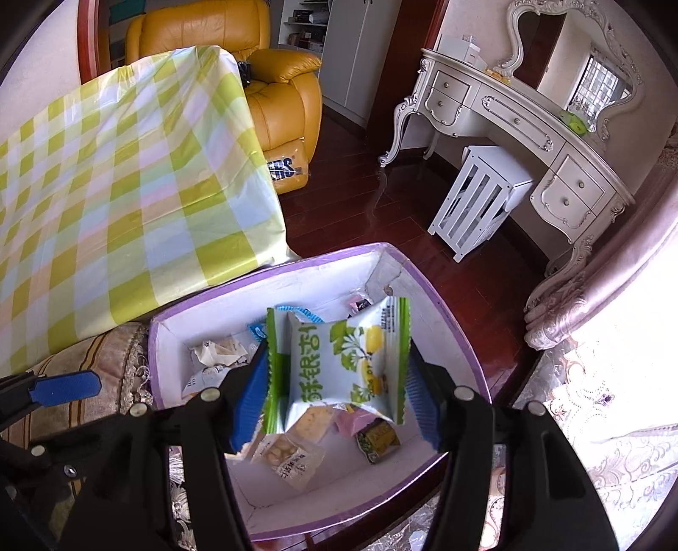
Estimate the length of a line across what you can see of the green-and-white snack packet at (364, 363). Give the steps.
Actual size ≈ 4.8 cm
Edge pixels: (290, 363), (407, 363)
Apparent size = 407 - 290 = 117 px
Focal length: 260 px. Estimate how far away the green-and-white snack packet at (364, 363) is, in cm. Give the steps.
Distance = focal length * actual size / apparent size = 260 * 4.8 / 117 = 10.7 cm
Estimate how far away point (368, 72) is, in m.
1.428
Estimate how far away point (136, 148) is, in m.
0.318
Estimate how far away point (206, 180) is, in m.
0.297
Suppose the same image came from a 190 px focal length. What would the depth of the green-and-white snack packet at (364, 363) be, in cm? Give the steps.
Distance = focal length * actual size / apparent size = 190 * 4.8 / 117 = 7.8 cm
